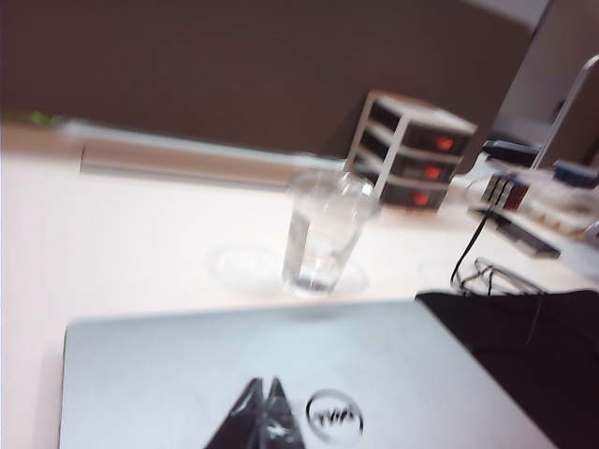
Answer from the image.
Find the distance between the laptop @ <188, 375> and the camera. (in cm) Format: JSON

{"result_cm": 28.1}

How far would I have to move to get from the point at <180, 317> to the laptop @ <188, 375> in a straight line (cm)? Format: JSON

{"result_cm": 5.6}

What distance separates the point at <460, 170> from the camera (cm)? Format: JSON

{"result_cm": 95.5}

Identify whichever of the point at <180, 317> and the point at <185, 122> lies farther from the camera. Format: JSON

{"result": "point at <185, 122>"}

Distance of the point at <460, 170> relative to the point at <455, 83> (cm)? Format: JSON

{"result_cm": 20.7}

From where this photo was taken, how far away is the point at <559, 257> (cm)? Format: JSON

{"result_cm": 73.4}

